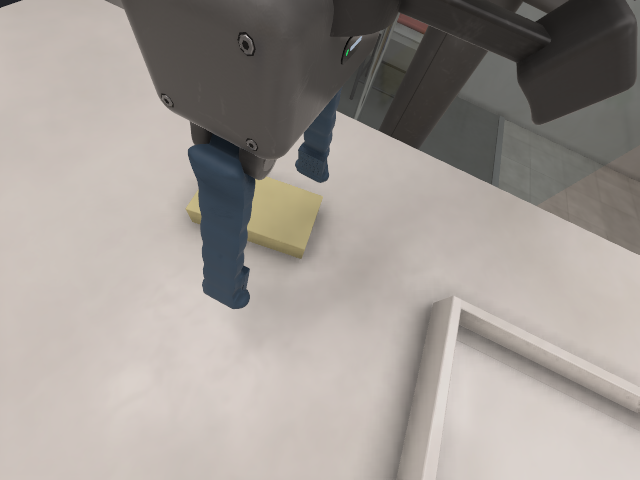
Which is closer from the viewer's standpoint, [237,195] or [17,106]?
[237,195]

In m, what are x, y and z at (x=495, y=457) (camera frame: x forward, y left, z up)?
(0.252, -0.177, -0.219)

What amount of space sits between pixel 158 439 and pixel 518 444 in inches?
13.80

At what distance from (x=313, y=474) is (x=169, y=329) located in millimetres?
189

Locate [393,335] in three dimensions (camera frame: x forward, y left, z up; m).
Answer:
(0.289, -0.085, -0.110)

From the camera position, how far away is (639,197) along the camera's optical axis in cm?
206.1

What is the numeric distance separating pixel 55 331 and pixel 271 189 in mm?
249

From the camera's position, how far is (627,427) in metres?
0.291

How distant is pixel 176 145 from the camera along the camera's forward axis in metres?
0.349

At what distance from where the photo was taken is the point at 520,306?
33.9 cm

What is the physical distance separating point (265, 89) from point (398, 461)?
0.316 metres

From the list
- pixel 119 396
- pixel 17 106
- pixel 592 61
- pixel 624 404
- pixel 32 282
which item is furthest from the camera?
pixel 17 106

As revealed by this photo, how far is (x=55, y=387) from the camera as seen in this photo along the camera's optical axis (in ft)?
0.704

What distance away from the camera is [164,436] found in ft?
0.702

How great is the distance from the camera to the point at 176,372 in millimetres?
235

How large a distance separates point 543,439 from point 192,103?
423mm

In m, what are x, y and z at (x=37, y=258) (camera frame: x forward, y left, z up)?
(0.255, 0.288, -0.019)

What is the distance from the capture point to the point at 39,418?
205 millimetres

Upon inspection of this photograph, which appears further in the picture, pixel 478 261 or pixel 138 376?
pixel 478 261

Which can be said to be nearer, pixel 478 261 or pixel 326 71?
pixel 326 71

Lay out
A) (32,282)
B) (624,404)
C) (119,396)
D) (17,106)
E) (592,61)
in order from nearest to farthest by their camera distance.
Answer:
(592,61)
(119,396)
(32,282)
(624,404)
(17,106)

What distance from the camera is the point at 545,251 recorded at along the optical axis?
0.392m

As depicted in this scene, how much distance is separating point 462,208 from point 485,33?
0.370 metres
